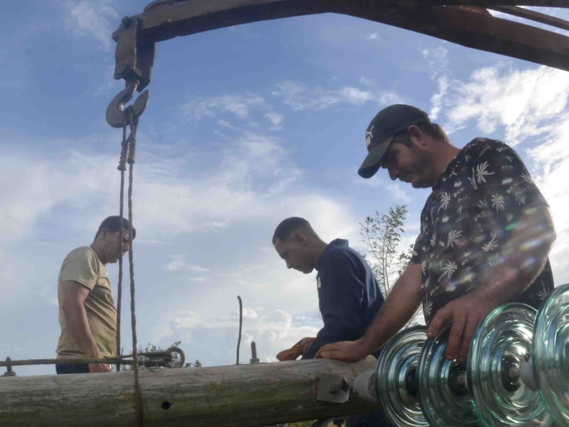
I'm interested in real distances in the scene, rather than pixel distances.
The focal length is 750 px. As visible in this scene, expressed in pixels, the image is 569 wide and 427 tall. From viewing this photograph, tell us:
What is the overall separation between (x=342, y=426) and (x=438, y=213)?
2049 millimetres

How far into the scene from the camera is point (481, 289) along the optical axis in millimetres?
2846

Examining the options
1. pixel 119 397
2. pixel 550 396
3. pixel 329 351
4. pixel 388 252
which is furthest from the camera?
pixel 388 252

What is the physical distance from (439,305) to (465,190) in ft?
1.71

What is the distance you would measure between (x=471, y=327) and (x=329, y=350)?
0.86 metres

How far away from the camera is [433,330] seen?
2871 millimetres

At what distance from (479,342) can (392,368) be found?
20.2 inches

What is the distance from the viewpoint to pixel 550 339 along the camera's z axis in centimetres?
238

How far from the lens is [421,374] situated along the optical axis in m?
2.82

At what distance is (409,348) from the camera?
308 centimetres

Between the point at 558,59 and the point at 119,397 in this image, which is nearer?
the point at 119,397

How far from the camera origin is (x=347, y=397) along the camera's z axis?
3229 millimetres

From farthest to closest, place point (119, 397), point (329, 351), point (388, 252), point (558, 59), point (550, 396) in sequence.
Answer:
point (388, 252)
point (558, 59)
point (329, 351)
point (119, 397)
point (550, 396)

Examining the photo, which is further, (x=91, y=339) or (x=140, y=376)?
(x=91, y=339)

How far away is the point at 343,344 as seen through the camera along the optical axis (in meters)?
3.37

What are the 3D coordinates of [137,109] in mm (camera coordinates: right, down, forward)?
(-599, -417, 3123)

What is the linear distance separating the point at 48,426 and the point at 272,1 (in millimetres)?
2301

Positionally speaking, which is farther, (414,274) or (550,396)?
(414,274)

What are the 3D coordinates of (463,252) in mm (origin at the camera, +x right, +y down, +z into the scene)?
(775, 173, 3211)

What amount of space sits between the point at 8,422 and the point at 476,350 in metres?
1.70

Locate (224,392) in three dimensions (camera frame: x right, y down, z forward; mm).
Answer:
(-247, 735, 3009)

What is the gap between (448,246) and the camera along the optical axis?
329 cm

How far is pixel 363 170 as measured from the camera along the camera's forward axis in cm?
377
